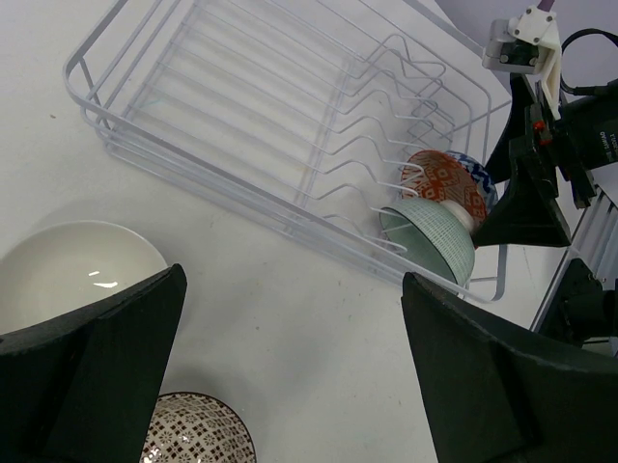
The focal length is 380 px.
Q1. How far forward is the white bowl @ (x=73, y=264), measured from the fingertips along where the gripper points?
A1. about 3.2 inches

Q2. Looking down the gripper's axis, how far ahead of the tips is the dish rack @ (x=284, y=110)?
A2. about 12.4 inches

Q3. State the distance between the gripper fingertips and the brown-patterned bowl @ (x=194, y=428).
A3. about 7.8 inches

Q4. L/R offset to the dish rack @ (x=284, y=110) from the tips?
A4. left 1.0 inches

